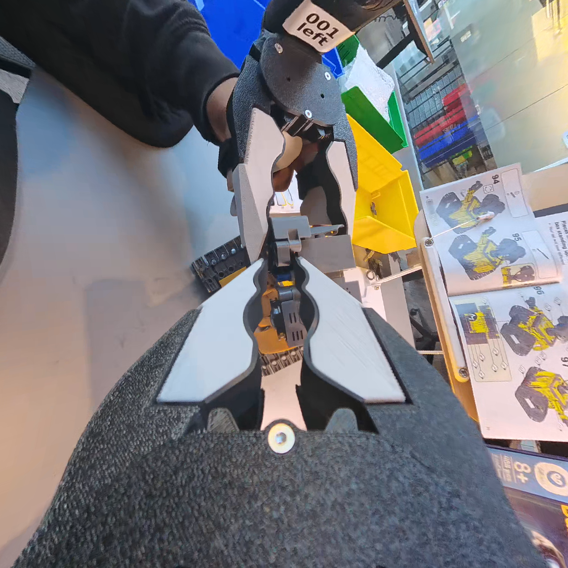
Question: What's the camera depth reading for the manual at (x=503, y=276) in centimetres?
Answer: 32.4 cm

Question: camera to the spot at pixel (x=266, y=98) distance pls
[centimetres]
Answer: 15.7 cm

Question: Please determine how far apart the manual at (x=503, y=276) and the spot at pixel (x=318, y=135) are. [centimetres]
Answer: 32.4 cm

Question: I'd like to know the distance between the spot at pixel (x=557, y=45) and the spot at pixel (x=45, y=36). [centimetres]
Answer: 543.1 cm

